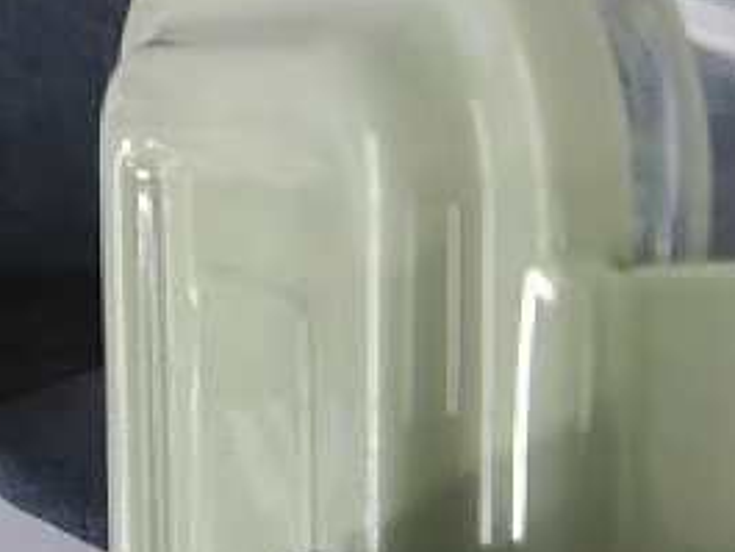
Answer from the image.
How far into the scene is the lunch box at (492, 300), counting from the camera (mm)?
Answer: 99 millimetres.
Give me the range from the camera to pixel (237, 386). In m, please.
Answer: 0.134 metres.
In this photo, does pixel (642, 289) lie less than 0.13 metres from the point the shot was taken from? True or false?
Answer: True.
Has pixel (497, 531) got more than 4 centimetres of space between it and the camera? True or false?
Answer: True.
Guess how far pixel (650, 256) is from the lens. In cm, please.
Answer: 9.9 centimetres.
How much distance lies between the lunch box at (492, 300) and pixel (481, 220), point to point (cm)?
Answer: 0.6 centimetres.
